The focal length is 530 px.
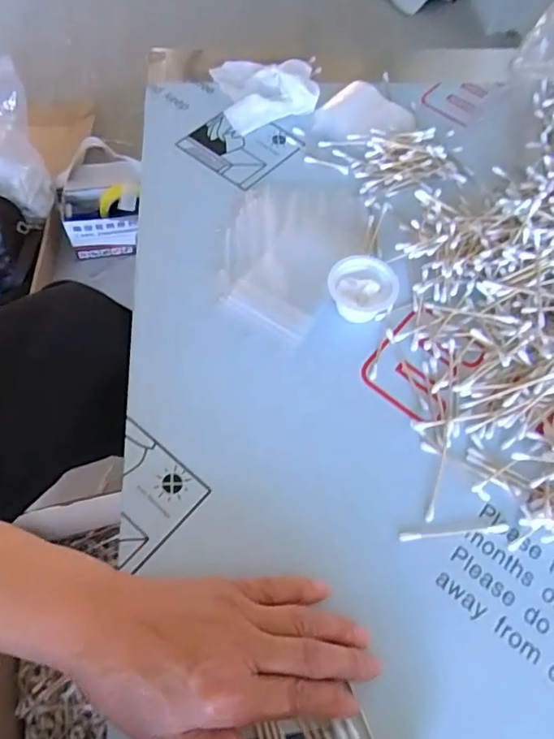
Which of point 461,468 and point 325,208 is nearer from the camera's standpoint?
point 461,468

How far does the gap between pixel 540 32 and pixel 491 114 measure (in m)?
0.085

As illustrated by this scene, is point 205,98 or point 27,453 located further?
point 205,98

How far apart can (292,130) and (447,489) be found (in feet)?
1.233

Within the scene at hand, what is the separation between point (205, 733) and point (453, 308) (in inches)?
13.26

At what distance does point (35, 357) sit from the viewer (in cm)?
40.1

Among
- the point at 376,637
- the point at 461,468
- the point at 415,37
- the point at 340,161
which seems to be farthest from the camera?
the point at 415,37

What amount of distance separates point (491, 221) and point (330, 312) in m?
0.162

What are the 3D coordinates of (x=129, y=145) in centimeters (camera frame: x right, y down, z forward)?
(-32.5, -49.4, 117.1)

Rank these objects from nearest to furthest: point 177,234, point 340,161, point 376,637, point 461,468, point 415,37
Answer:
point 376,637
point 461,468
point 177,234
point 340,161
point 415,37

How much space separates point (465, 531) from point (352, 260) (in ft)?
0.714

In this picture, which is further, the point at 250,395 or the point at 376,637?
the point at 250,395

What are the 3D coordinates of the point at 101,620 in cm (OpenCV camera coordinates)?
(-8.9, 12.7, 26.8)

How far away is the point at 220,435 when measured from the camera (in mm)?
389

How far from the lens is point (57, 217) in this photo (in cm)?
95.2

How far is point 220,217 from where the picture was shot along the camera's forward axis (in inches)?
18.32

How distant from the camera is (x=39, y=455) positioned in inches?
16.06

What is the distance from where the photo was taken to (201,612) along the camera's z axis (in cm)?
28.7

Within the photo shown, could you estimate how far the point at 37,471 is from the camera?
40.7 centimetres

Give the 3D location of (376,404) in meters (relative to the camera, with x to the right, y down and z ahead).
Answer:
(0.075, 0.027, 0.399)

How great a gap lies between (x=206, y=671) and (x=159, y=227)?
349mm

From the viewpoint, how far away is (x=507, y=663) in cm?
32.1

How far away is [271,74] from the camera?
0.520m
